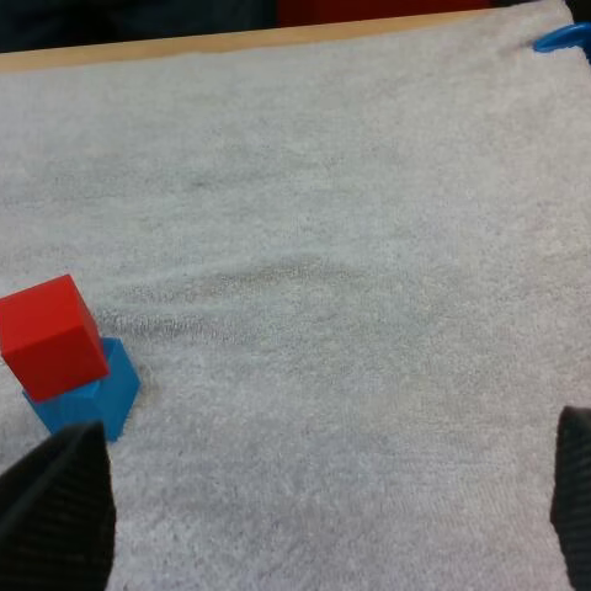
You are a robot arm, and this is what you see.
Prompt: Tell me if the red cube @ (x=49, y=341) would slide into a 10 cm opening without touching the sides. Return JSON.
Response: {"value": true}

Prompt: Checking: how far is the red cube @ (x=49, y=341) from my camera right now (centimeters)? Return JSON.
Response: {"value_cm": 34.6}

